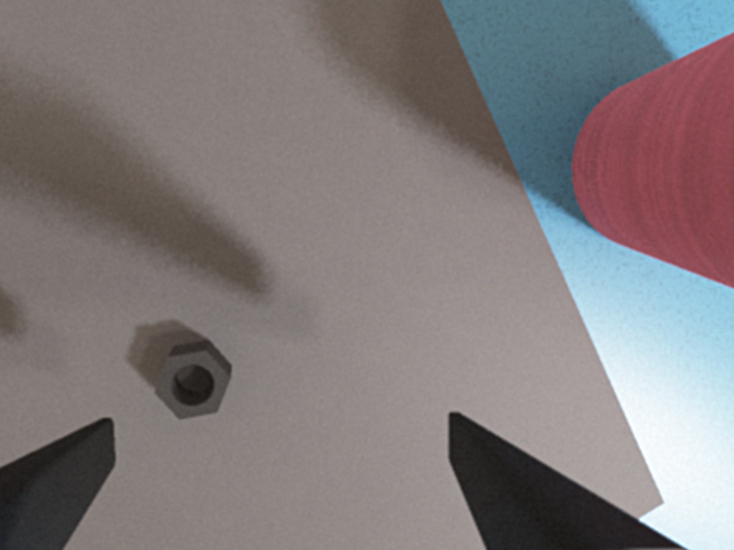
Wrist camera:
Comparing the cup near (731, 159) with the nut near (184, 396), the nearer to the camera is the cup.
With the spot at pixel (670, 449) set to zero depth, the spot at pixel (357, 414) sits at -0.03 m.
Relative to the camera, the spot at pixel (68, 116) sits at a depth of 0.13 m.
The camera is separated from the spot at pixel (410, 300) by 0.16 m.
